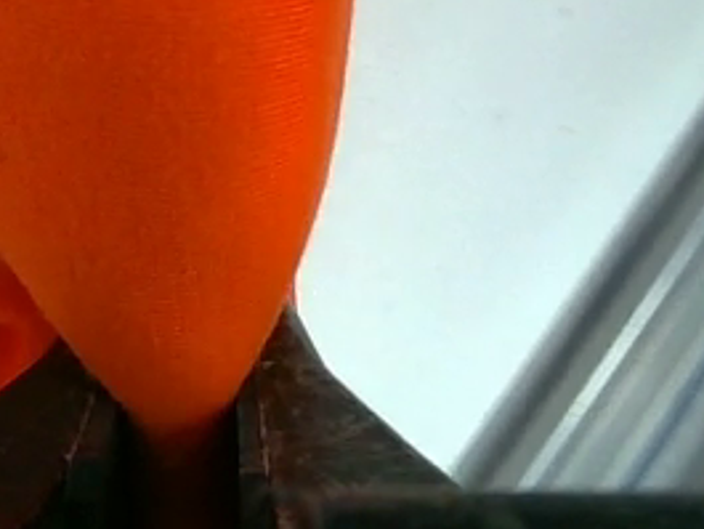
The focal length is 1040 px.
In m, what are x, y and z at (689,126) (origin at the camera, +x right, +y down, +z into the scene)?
(0.099, -0.042, 0.317)

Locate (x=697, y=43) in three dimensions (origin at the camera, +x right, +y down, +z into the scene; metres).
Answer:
(0.096, -0.063, 0.301)

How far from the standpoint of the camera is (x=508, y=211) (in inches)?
10.68

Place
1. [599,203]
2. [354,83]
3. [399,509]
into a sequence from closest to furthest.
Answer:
[399,509] → [354,83] → [599,203]

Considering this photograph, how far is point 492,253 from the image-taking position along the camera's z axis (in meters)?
0.274

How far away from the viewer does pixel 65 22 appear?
89mm

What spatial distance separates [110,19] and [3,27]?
0.010m

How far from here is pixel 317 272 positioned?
23.2 centimetres

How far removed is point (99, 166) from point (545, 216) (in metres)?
0.204

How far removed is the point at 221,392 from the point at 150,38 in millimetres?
35

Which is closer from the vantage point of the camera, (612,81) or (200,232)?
(200,232)

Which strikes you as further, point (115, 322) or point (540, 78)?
point (540, 78)

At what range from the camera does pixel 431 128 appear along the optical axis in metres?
0.239

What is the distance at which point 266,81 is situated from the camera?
93 mm

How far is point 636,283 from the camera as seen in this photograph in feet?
1.099

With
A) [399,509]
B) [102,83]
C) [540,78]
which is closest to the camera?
[399,509]

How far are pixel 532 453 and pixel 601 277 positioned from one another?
0.057m

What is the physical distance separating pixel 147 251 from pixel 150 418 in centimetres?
1.7

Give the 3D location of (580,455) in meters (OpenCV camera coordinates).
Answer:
(0.072, 0.060, 0.349)

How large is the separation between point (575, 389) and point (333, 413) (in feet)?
0.817

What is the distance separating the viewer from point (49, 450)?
85 millimetres

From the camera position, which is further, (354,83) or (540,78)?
(540,78)

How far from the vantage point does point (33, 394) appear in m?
0.098
